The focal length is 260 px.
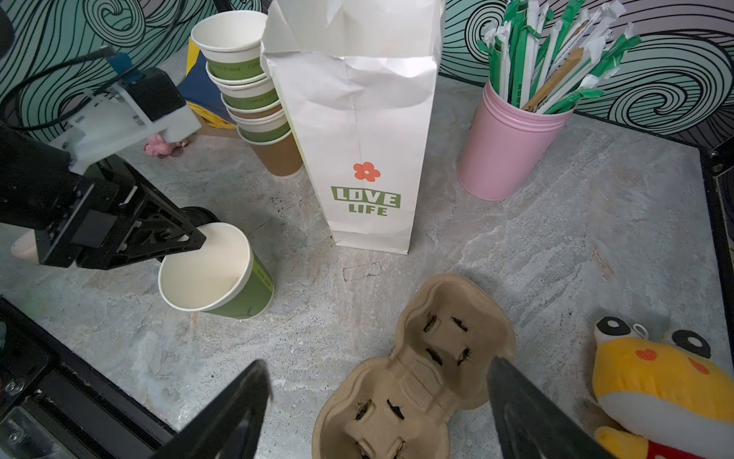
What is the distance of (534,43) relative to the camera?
0.279 m

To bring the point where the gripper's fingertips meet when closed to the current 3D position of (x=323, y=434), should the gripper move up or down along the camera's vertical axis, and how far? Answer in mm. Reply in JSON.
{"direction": "down", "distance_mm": 116}

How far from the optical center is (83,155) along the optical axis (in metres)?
0.193

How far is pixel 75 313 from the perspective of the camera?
1.128ft

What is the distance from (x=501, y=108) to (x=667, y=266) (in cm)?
33.1

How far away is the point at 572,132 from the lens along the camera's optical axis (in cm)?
49.4

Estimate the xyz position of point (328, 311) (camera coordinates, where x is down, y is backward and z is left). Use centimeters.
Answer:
(10.7, -34.2, 6.4)

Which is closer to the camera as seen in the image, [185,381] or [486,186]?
[185,381]

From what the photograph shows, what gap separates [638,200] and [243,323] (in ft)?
2.053

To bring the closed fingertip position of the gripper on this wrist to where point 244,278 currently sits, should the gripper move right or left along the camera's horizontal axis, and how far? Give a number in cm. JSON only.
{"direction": "left", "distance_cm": 13.0}

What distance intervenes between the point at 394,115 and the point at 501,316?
0.212 m

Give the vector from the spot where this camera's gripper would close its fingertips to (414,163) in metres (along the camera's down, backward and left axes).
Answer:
(-0.100, -0.127, -0.033)

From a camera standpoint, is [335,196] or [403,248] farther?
[403,248]

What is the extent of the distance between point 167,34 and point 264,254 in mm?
656

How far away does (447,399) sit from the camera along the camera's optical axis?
0.233 m

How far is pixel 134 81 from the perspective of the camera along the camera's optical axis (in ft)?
0.656

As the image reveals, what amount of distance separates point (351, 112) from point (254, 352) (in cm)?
29.3

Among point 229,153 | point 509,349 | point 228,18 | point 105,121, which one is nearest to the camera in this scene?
point 105,121

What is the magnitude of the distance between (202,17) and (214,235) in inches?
29.49

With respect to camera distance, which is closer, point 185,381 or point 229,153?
point 185,381

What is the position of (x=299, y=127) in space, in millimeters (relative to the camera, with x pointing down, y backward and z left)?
(-74, -207, 63)

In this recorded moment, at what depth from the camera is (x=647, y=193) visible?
1.400 ft

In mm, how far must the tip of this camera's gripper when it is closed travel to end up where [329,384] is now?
250

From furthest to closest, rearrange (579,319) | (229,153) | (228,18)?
(229,153)
(579,319)
(228,18)

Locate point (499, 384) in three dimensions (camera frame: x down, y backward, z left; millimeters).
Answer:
(51, -90, -42)

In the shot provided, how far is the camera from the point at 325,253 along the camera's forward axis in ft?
1.251

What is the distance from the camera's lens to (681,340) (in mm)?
273
